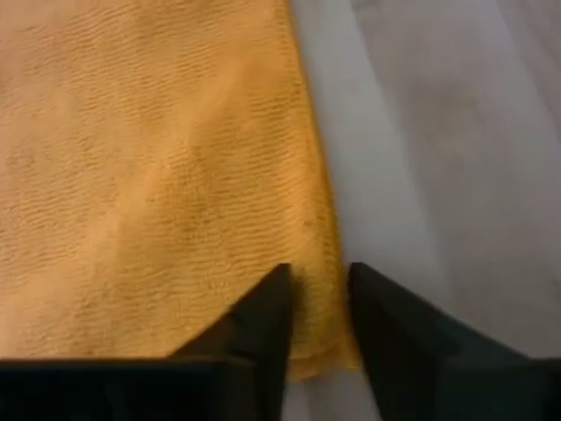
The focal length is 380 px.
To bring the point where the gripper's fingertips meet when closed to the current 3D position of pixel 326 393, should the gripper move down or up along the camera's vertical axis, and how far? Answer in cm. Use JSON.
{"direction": "down", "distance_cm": 2.8}

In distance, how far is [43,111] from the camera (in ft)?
0.427

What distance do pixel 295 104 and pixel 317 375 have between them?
77mm

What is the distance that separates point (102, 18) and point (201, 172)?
6.8 centimetres

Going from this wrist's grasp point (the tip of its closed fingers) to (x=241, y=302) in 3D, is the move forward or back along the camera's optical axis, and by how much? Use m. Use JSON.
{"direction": "back", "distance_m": 0.030}

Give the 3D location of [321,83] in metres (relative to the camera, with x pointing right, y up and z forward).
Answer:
(0.012, 0.036, 0.108)

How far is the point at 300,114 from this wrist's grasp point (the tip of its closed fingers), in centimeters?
4.9

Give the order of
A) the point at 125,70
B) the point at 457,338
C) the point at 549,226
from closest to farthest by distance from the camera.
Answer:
the point at 457,338 → the point at 549,226 → the point at 125,70

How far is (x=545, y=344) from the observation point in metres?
0.090

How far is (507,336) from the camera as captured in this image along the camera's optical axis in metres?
0.092

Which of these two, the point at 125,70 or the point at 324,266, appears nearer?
the point at 324,266

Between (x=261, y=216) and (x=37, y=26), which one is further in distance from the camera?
(x=37, y=26)

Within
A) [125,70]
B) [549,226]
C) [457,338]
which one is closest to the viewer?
[457,338]

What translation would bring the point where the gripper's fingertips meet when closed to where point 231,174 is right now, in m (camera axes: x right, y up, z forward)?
(-0.026, 0.031, 0.001)

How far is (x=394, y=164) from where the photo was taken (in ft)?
0.336

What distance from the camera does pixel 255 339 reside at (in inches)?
2.47

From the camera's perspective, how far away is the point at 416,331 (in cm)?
6.6

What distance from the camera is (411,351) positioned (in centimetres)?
6.5

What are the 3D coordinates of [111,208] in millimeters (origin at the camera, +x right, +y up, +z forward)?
(-52, 1, 117)

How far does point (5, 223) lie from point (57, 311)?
1.47 inches

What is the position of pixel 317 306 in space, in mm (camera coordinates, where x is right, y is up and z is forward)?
(10, -25, 98)

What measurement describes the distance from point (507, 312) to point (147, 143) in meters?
0.112

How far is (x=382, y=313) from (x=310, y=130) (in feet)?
0.177

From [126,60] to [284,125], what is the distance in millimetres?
60

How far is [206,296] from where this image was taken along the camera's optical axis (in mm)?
106

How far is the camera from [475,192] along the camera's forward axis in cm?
9.9
